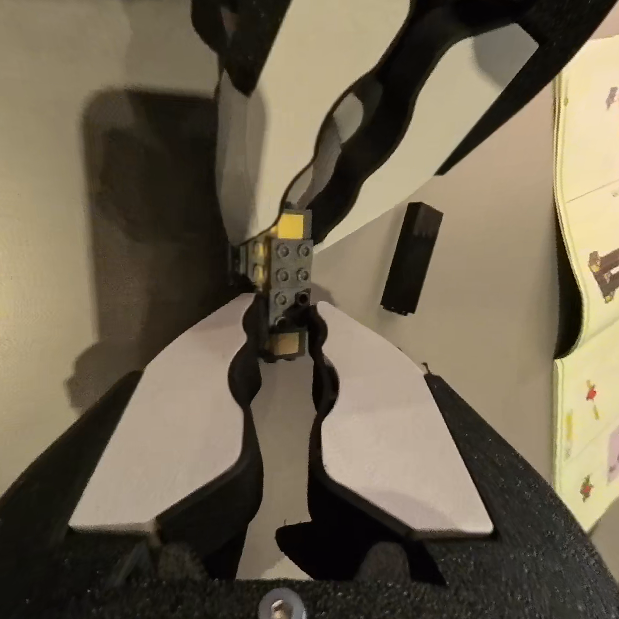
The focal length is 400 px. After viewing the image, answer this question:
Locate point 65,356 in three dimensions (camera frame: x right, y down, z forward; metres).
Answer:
(-0.077, 0.015, 0.121)

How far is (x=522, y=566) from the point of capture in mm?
58

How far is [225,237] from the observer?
145mm

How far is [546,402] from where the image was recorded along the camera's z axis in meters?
0.299

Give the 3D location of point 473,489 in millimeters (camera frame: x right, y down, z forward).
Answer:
(28, 31, 69)

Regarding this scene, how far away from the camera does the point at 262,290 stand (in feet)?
0.457

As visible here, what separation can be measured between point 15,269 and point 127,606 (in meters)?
0.101

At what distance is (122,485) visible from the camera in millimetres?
65

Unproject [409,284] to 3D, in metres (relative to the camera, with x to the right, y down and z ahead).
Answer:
(0.045, -0.011, 0.190)

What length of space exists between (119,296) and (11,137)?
0.050 m

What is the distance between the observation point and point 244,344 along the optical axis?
10.1 centimetres

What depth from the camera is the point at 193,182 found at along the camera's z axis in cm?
13.6

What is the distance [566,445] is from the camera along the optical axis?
0.320 metres

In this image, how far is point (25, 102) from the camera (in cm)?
10.8

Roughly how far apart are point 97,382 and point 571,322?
0.305m

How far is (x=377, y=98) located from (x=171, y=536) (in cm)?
13.5
